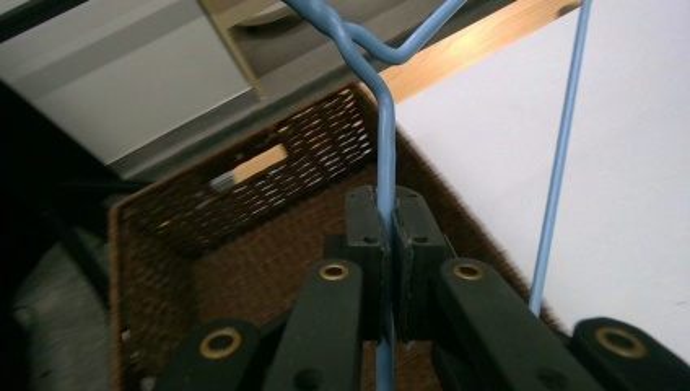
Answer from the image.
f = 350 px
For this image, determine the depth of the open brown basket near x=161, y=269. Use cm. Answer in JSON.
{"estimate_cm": 35.3}
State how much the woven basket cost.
The photo can't show what the basket cost.
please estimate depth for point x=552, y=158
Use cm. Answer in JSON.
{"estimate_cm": 37.3}
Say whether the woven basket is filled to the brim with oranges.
No, there are no oranges filling the basket.
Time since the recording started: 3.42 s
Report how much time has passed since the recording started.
3.42 s
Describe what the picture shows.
A black gripper holds a blue cable or cord above a brown woven basket, beside a white surface with a wooden edge.
